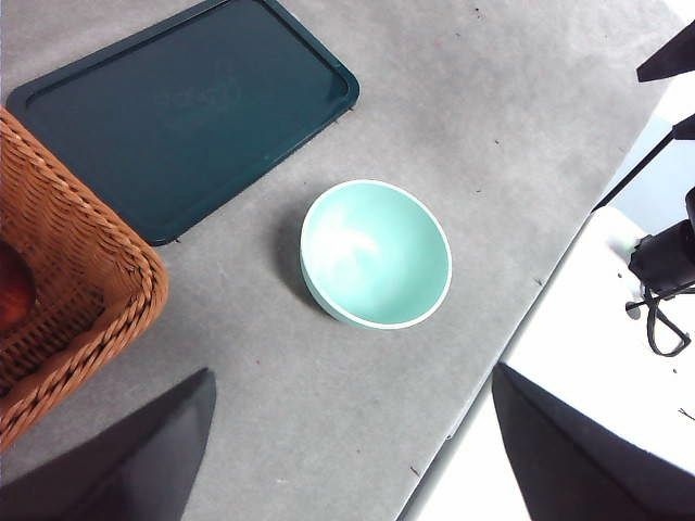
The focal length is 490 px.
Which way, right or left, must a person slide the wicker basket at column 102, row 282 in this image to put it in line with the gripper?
right

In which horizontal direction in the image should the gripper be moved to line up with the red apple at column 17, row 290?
left

